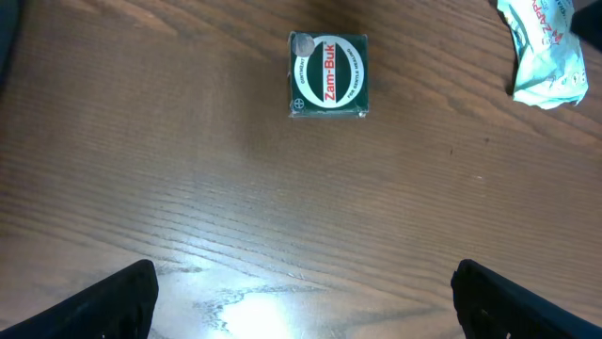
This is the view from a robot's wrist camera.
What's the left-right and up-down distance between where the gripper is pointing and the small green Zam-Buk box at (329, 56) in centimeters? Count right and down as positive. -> (+2.1, -4.7)
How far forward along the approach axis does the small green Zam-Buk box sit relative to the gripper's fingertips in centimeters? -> 18.3
